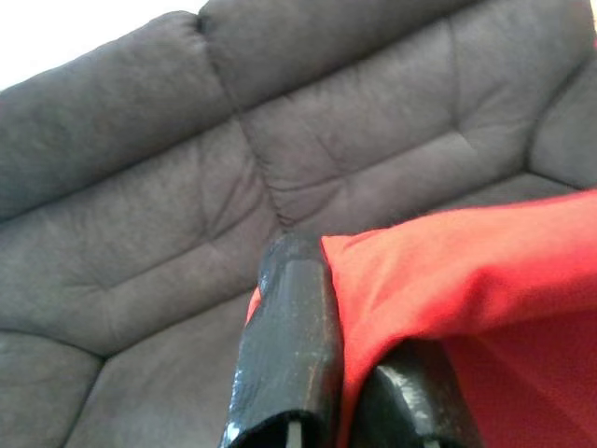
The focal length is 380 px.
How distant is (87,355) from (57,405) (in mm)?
113

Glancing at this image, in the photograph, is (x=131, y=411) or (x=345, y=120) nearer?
(x=131, y=411)

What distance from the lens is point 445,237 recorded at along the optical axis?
0.066 m

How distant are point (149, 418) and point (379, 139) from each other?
596mm

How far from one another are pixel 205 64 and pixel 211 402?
55.6cm

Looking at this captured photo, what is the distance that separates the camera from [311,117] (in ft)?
2.311

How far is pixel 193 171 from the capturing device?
0.718 metres

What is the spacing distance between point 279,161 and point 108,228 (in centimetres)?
34.5

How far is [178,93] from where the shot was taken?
26.48 inches

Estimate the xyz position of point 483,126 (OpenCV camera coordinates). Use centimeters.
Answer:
(34.3, -18.1, 70.6)

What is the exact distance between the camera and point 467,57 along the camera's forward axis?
27.02 inches

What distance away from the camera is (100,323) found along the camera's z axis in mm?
729

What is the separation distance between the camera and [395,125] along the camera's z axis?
701 mm

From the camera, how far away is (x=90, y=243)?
2.329 ft

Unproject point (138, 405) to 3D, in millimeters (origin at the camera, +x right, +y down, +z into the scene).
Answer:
(-253, 285, 587)

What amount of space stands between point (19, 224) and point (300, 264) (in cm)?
83.7

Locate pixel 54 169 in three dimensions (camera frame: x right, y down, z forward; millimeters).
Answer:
(-444, -97, 679)

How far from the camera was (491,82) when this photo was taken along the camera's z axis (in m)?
0.689

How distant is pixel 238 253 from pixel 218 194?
11.9cm

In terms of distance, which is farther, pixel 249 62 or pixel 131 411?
pixel 249 62
